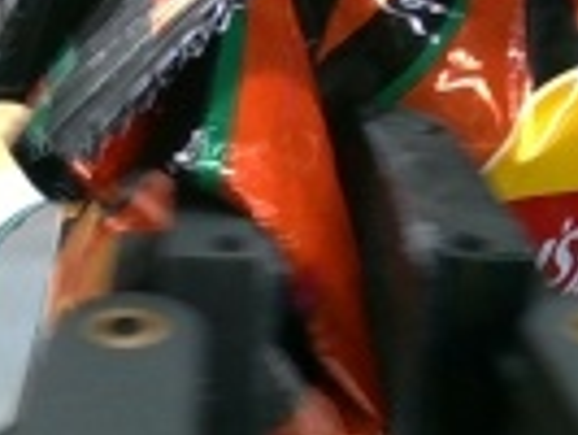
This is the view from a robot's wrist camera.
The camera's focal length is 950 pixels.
| sensor-to-spot at (488, 367) distance | 0.084 m |
| greater camera distance (the spot at (271, 210), the spot at (384, 80)) | the spot at (384, 80) |
| the spot at (336, 76) vs the spot at (63, 393) closest | the spot at (63, 393) |
| depth reading for the spot at (510, 332) | 0.083 m |
| the spot at (184, 102) distance to camera | 0.113 m |
| d(the spot at (336, 76), the spot at (488, 367)) | 0.054 m |
